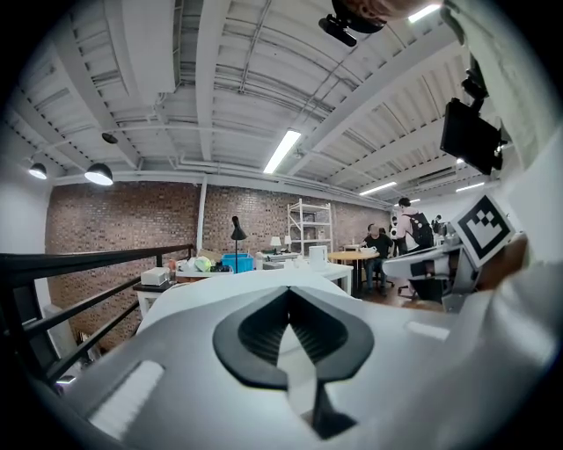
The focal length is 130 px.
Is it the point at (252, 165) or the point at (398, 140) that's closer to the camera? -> The point at (398, 140).
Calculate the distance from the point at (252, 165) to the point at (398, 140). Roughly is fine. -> 11 ft.
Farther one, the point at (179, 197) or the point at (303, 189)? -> The point at (303, 189).
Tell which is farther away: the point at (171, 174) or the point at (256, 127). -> The point at (171, 174).
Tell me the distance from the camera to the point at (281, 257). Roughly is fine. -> 8 ft.
